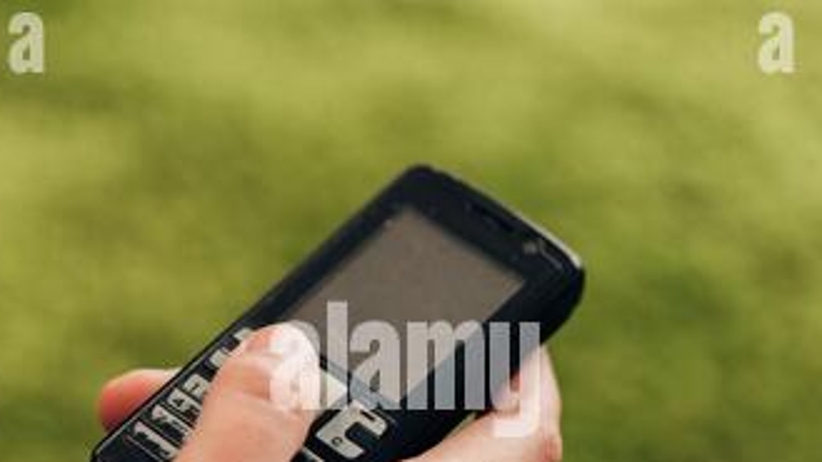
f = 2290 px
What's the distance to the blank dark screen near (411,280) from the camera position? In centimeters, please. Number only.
45.6
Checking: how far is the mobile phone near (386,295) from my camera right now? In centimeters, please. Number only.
45.3
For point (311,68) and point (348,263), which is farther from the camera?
point (311,68)
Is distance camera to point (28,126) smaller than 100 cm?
Yes.
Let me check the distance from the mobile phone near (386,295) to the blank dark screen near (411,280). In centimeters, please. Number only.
0.6
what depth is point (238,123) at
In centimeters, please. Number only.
57.6
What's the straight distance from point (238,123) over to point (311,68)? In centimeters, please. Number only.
2.4
